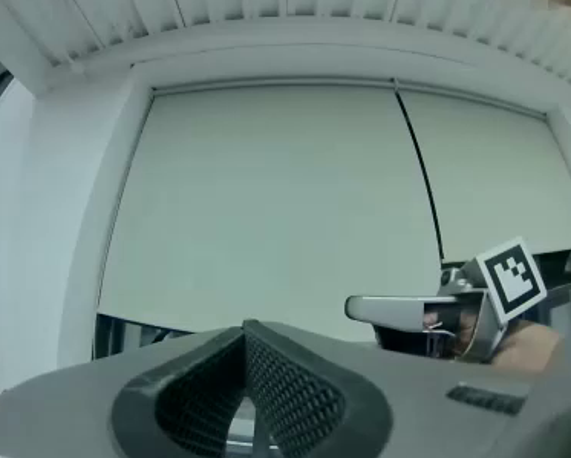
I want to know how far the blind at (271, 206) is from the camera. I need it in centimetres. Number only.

109.4

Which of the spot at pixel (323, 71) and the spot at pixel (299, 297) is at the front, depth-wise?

spot at pixel (299, 297)

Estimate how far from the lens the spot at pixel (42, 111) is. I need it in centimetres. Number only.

104.4

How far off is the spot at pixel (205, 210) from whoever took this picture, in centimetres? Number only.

107.9

